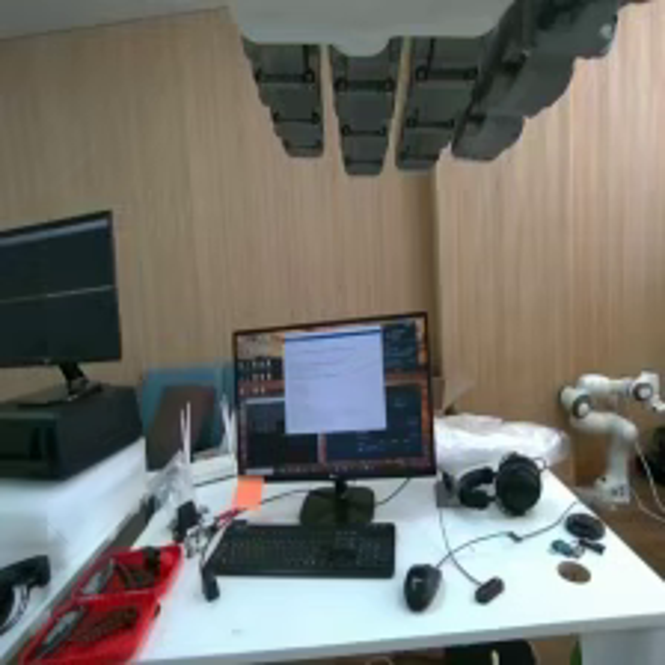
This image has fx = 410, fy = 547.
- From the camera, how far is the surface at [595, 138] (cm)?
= 252
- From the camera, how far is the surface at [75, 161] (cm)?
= 282
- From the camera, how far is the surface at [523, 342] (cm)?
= 255
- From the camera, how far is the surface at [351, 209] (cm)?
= 276
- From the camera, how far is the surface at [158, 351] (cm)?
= 285
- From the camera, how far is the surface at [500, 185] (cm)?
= 250
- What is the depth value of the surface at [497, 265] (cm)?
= 253
